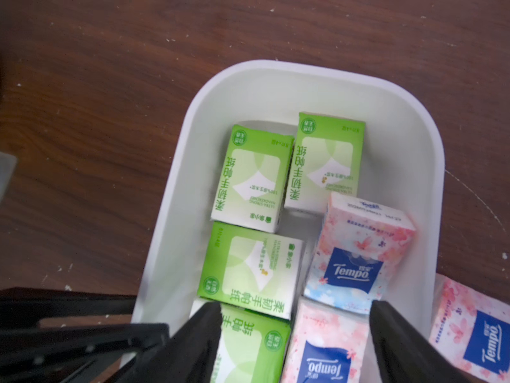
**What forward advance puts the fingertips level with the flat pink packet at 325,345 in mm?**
approximately 28 millimetres

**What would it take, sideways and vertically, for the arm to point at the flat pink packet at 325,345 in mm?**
25 millimetres right, then 67 millimetres down

